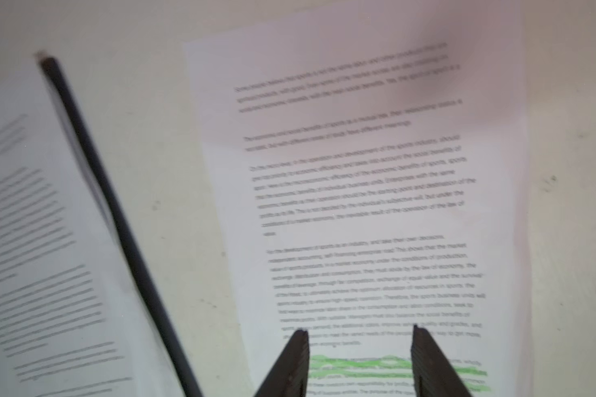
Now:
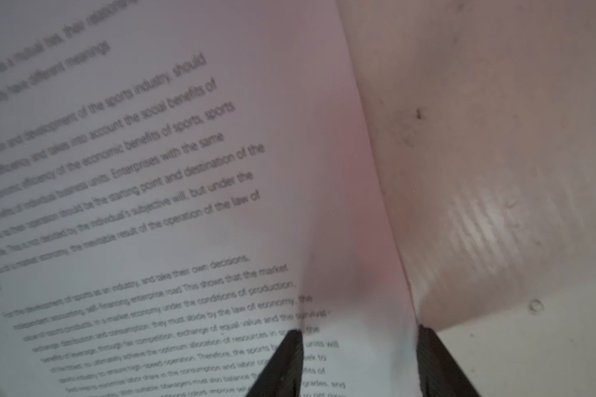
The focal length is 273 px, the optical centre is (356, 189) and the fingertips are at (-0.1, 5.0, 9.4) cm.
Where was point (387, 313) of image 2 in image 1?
[517, 281]
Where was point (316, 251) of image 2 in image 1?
[486, 238]
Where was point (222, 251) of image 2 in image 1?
[429, 230]
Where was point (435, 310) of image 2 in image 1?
[544, 284]
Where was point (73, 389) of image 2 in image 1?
[284, 311]
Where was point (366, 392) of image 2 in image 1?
[495, 334]
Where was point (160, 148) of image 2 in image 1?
[416, 172]
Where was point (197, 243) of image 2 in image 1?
[416, 224]
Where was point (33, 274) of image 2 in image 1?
[303, 228]
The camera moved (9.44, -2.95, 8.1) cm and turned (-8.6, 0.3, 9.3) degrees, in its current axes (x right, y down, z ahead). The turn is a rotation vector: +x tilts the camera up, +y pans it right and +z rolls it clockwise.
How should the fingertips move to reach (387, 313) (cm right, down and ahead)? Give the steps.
Match in image 1: (517, 281)
Lens distortion: small
Without the rotation = (517, 281) rotated by (8.6, -0.3, -9.3) degrees = (519, 211)
Shift in x = 519 - 387 = 132 px
Pixels from centre = 519 - 356 = 163 px
Depth = (focal length × move right - pixels from centre × move ahead) / shift = (273 × 9.44 - 163 × 8.1) / 132 = (2577.12 - 1320.3) / 132 = 1256.82 / 132 = 9.5 cm
Right of the camera ≈ 1.1 cm
Down from the camera ≈ 4.1 cm
From the fingertips = (right, down, depth) - fingertips = (1.1, 4.1, 9.5) - (-0.1, 5.0, 9.4) = (1.2, -0.9, 0.1) cm
If I closed now, would that point be between the fingertips? maybe
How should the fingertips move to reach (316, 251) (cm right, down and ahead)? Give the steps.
Match in image 1: (486, 238)
Lens distortion: small
Without the rotation = (486, 238) rotated by (8.6, -0.3, -9.3) degrees = (486, 175)
Shift in x = 486 - 316 = 170 px
Pixels from centre = 486 - 356 = 130 px
Depth = (focal length × move right - pixels from centre × move ahead) / shift = (273 × 9.44 - 130 × 8.1) / 170 = (2577.12 - 1053) / 170 = 1524.12 / 170 = 9.0 cm
Right of the camera = (x - centre x) × depth / focal length = (316 - 356) × 9.0 / 273 = -1.3 cm
Down from the camera = (y - centre y) × depth / focal length = (251 - 189) × 9.0 / 273 = 2.0 cm
From the fingertips = (right, down, depth) - fingertips = (-1.3, 2.0, 9.0) - (-0.1, 5.0, 9.4) = (-1.2, -3.0, -0.4) cm
If I closed now, would that point be between the fingertips? no
